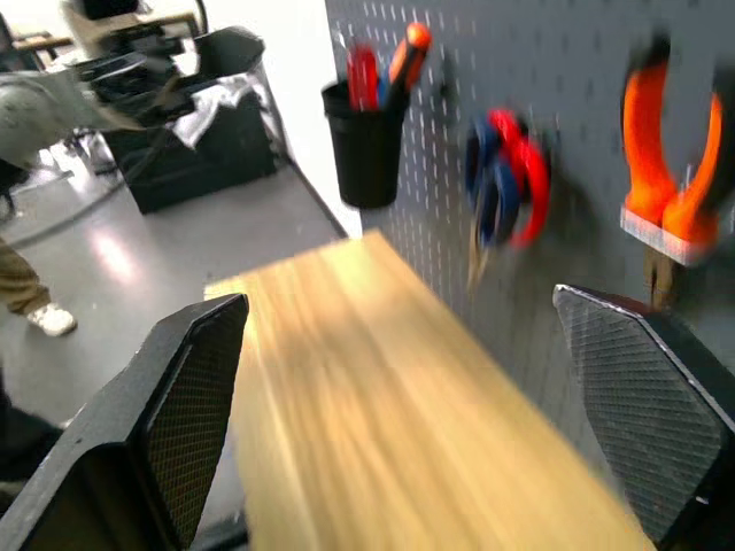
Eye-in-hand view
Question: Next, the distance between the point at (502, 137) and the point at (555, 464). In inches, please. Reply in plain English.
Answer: The direct distance between the point at (502, 137) and the point at (555, 464) works out to 11.1 in.

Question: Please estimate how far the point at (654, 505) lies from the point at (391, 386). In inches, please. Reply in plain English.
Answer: Measured point to point, the point at (654, 505) and the point at (391, 386) are 16.5 in apart.

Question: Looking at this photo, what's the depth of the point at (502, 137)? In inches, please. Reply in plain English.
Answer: From the lens, the point at (502, 137) is about 11.4 in away.

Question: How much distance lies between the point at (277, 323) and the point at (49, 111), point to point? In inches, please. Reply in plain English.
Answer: The direct distance between the point at (277, 323) and the point at (49, 111) works out to 13.0 in.

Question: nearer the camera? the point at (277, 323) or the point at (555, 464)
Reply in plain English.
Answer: Comparing the point at (277, 323) and the point at (555, 464), the smaller distance from the camera belongs to the point at (555, 464).

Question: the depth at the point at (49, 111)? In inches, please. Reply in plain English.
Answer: The distance from the camera to the point at (49, 111) comes out to 14.0 in.

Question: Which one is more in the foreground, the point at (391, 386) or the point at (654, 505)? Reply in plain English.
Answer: Comparing the point at (391, 386) and the point at (654, 505), the smaller distance from the camera belongs to the point at (654, 505).

